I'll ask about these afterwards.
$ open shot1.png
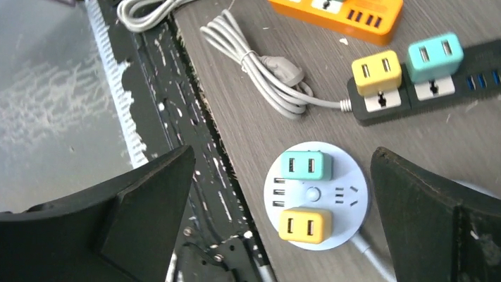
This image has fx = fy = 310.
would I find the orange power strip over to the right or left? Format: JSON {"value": "right"}
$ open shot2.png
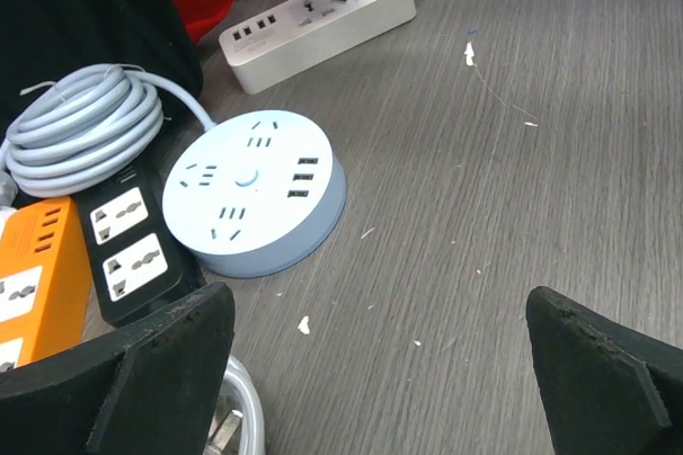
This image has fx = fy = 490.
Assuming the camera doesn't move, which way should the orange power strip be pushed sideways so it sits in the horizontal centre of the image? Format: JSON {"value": "right"}
